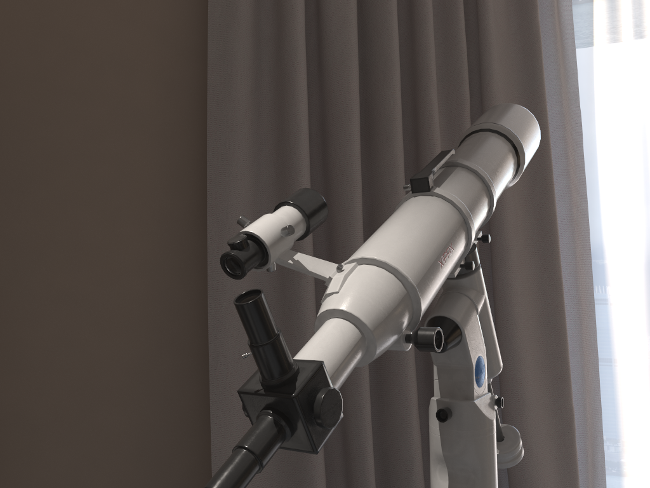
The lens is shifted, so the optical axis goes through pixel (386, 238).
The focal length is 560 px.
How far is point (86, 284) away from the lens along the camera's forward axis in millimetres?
1235

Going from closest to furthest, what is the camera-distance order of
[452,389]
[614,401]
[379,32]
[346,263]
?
[346,263] < [452,389] < [379,32] < [614,401]

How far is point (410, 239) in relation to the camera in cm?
58

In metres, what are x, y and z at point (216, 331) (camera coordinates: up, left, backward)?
(-0.20, 0.37, -1.22)

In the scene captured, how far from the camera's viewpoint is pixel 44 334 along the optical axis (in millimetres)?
1198

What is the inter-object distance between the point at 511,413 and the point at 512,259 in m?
0.37

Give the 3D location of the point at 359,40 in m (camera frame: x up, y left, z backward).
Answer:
(0.51, 0.07, -1.45)

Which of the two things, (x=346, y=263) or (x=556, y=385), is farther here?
(x=556, y=385)

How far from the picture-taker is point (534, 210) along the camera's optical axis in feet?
4.85

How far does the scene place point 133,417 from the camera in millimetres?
1246

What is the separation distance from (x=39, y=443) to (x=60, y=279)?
34cm

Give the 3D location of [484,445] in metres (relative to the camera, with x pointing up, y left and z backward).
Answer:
(-0.26, -0.12, -0.71)

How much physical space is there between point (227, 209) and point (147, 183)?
8.3 inches

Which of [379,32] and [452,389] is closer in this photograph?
[452,389]

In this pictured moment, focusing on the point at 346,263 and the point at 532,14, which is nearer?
the point at 346,263

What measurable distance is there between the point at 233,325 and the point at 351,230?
13.2 inches

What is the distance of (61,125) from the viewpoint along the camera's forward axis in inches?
49.0

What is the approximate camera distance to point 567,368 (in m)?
1.40

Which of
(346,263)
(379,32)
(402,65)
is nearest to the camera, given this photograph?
(346,263)

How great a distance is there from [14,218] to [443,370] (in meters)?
1.01

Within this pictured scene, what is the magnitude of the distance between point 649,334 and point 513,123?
1167 mm

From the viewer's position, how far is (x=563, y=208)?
5.08 ft

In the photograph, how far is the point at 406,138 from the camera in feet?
4.81
